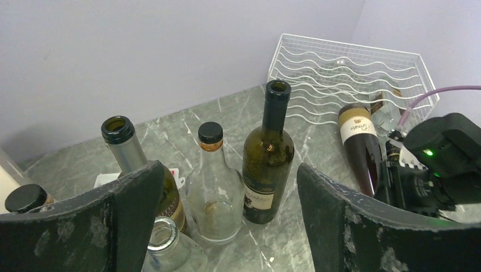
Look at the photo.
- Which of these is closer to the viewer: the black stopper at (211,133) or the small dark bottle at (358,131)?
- The black stopper.
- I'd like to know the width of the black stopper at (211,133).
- Approx. 2.8 cm.
